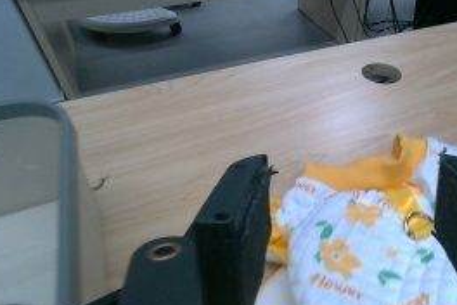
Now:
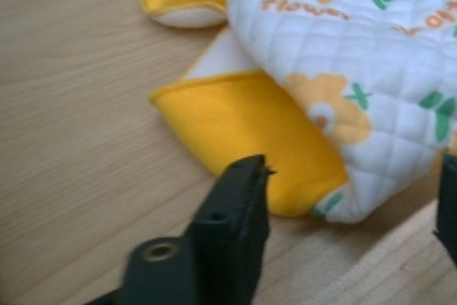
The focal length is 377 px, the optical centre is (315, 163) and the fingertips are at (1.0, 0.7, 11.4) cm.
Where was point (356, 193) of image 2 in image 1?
out of view
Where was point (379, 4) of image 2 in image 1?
[381, 280]
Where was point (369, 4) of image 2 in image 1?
[375, 279]
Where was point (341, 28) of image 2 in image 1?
out of view
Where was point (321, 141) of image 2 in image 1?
out of view
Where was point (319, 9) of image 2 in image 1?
[343, 287]
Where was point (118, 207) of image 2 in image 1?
out of view
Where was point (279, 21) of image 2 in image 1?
[319, 298]
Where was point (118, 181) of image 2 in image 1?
out of view
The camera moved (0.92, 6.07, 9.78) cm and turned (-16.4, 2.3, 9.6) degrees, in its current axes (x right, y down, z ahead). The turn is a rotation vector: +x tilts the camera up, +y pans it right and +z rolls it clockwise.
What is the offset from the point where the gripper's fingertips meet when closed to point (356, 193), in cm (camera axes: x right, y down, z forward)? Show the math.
Match in image 1: out of view, so can't triangulate
Depth by eye ≈ 11.0 cm
Right of the camera = (x - centre x) × depth / focal length = (356 - 315) × 11.0 / 377 = 1.2 cm
Down from the camera = (y - centre y) × depth / focal length = (193 - 163) × 11.0 / 377 = 0.9 cm
Offset = (right, down, depth) - fingertips = (1.2, 0.9, 11.0) - (1.0, 0.7, 11.4) = (0.2, 0.2, -0.4) cm
Would closing now pinch that exact spot? yes
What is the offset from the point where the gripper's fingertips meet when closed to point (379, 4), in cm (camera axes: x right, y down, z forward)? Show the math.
Match in image 1: (381, 280)
Lens distortion: small
With the camera's turn undone = (381, 280) rotated by (16.4, -2.3, -9.6) degrees = (372, 158)
Disparity in y = 158 - 4 = 154 px
Pixels from centre = 158 - 163 = -5 px
Depth = (focal length × move down - pixels from centre × move ahead) / disparity = (377 × 6.07 - (-5) × 9.78) / 154 = (2288.39 - (-48.9)) / 154 = 2337.29 / 154 = 15.2 cm
Right of the camera = (x - centre x) × depth / focal length = (379 - 315) × 15.2 / 377 = 2.6 cm
Down from the camera = (y - centre y) × depth / focal length = (4 - 163) × 15.2 / 377 = -6.4 cm
Offset = (right, down, depth) - fingertips = (2.6, -6.4, 15.2) - (1.0, 0.7, 11.4) = (1.6, -7.1, 3.8) cm
Would closing now pinch that exact spot? no
